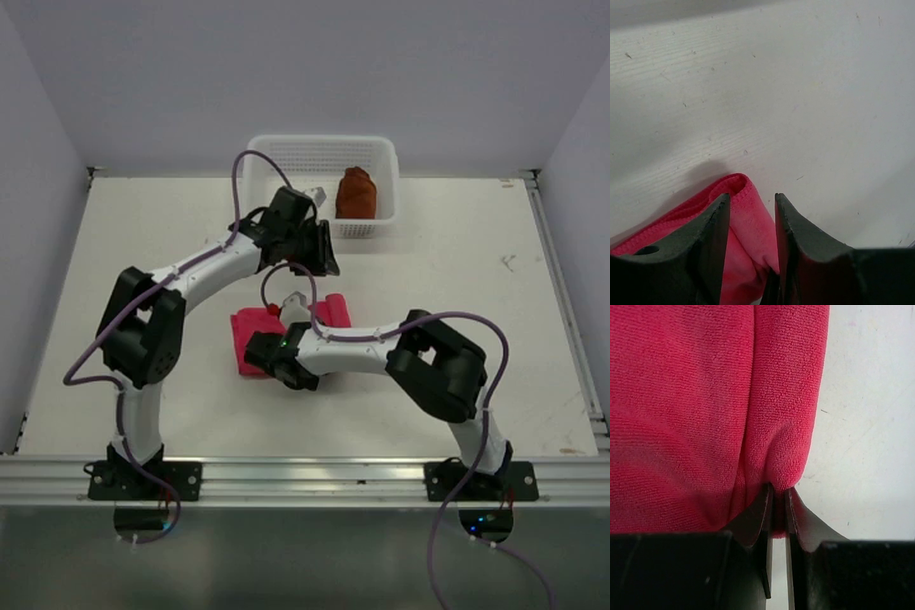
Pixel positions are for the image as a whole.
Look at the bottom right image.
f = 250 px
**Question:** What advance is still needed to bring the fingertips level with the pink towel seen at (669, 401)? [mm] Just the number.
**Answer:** 7

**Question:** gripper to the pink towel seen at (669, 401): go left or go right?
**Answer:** left

